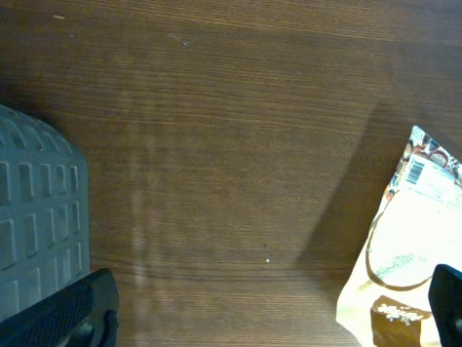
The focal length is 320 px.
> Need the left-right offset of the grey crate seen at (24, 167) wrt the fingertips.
left: 171mm
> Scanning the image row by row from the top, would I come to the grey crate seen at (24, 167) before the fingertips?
yes
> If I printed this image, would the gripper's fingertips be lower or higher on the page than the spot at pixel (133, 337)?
higher
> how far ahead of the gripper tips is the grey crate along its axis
122mm
